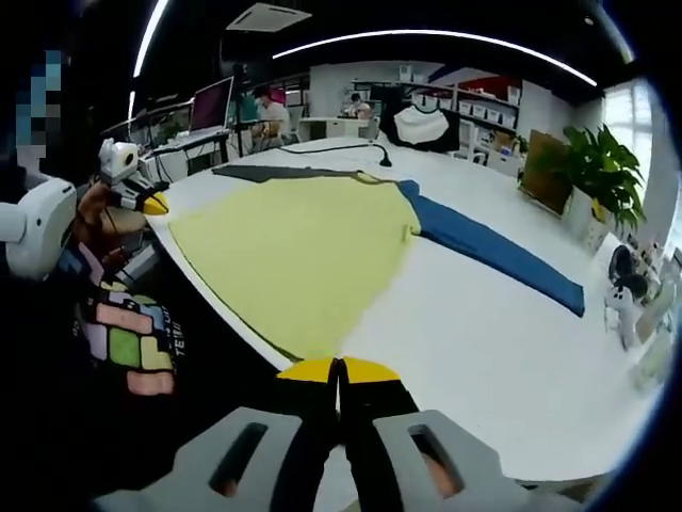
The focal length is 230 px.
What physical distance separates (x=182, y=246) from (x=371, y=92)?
14.052ft

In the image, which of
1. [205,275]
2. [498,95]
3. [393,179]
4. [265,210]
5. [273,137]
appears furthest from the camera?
[498,95]

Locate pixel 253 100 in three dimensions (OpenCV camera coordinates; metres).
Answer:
(-0.773, -1.398, 1.579)

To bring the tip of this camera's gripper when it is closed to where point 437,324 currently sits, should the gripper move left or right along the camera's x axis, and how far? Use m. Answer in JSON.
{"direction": "right", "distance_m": 0.080}

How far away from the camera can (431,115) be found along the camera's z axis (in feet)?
3.29

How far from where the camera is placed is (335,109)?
18.037 ft

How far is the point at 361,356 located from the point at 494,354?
12.5 cm

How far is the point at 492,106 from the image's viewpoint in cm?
303.8

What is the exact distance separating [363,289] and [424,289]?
2.60 inches

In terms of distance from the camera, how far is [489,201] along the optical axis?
1.541ft

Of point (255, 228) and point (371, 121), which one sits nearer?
point (255, 228)

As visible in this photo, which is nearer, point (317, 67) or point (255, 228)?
point (255, 228)

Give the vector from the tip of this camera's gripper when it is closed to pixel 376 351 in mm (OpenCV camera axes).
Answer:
(19, 22, 39)

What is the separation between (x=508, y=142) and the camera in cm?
197.0

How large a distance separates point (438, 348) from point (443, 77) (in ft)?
19.11

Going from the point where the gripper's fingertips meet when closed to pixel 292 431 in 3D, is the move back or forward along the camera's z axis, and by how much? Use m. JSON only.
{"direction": "back", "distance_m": 0.079}

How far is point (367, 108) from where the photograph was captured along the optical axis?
379.6cm

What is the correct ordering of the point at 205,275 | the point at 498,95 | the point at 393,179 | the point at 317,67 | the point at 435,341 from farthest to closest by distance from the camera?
1. the point at 317,67
2. the point at 498,95
3. the point at 393,179
4. the point at 205,275
5. the point at 435,341

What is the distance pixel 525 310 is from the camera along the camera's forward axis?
0.19 meters

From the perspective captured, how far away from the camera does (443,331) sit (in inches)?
7.10

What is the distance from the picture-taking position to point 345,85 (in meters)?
4.95

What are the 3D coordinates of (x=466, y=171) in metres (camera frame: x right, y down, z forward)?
(0.491, -0.322, 0.720)

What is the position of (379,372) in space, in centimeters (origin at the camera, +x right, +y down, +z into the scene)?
(1.8, 5.2, 8.9)

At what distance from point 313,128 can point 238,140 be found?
8.129 ft

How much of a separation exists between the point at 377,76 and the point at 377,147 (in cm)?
535.6

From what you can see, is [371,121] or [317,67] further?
[317,67]

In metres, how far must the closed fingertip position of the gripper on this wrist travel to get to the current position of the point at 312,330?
0.06
